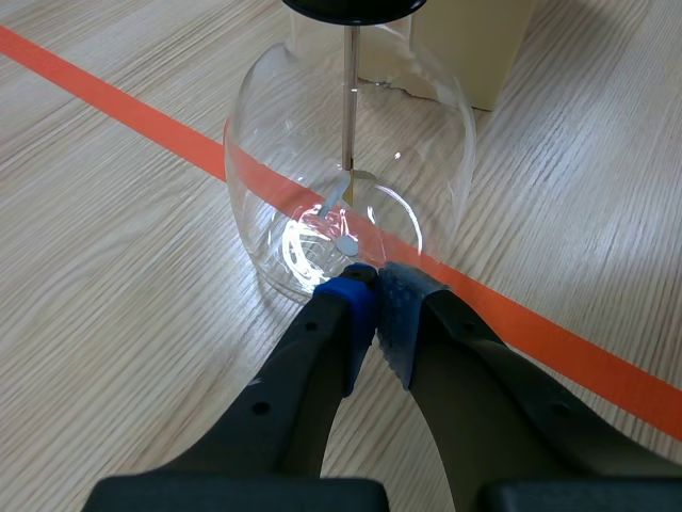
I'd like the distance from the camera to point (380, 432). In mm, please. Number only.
160
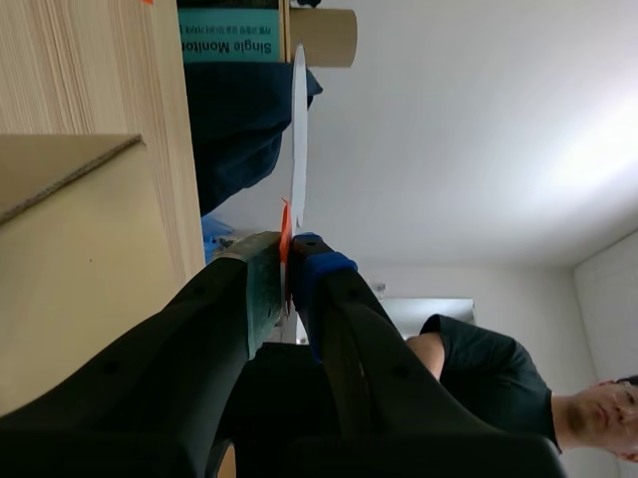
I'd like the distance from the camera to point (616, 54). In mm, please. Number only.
1022
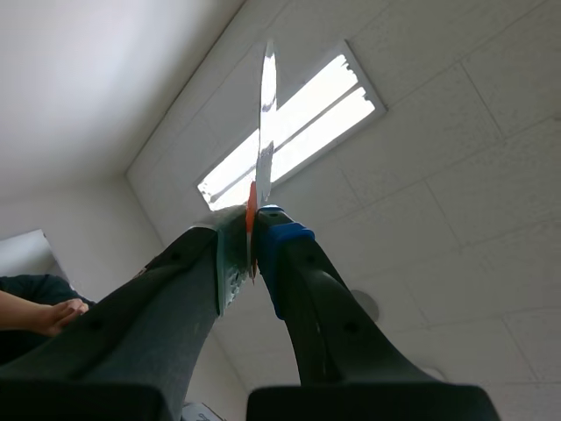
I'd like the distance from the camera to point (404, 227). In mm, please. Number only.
1327
